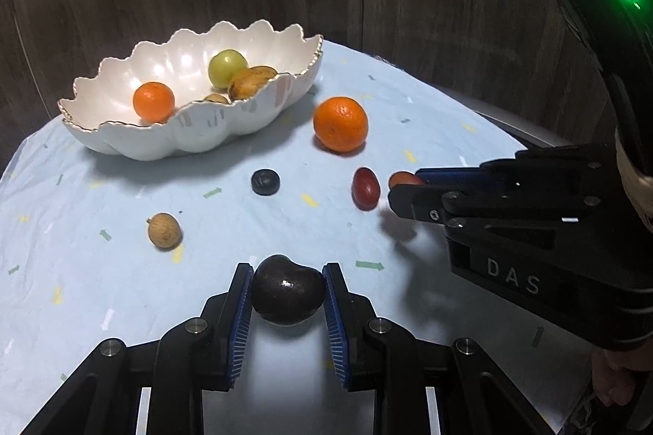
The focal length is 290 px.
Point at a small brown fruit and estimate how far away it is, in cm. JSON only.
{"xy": [166, 235], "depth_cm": 16.7}
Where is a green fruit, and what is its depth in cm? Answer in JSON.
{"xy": [229, 60], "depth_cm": 29.3}
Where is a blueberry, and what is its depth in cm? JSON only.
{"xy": [265, 182], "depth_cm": 20.3}
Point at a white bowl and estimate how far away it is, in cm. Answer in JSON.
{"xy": [100, 116], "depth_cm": 26.7}
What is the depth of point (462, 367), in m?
0.056
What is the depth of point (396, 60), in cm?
45.0
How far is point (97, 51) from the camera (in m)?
0.409
